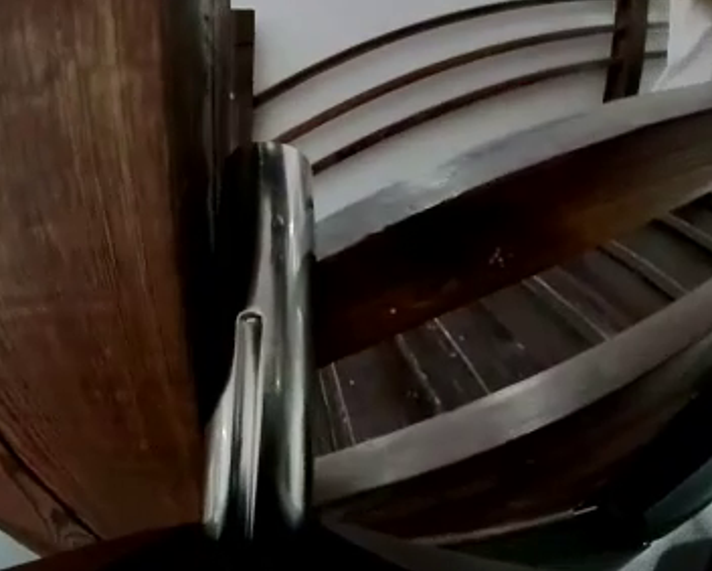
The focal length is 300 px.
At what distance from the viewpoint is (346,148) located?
56.80 inches

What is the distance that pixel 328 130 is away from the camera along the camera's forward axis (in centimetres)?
139.6

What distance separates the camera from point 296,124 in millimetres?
1339

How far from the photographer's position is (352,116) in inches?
54.75

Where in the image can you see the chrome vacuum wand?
(263, 363)

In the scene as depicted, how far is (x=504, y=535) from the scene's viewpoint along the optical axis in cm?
67.2

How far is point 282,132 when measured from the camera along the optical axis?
1.34 m

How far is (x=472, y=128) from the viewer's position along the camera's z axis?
1.48 metres

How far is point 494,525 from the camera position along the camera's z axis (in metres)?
0.64
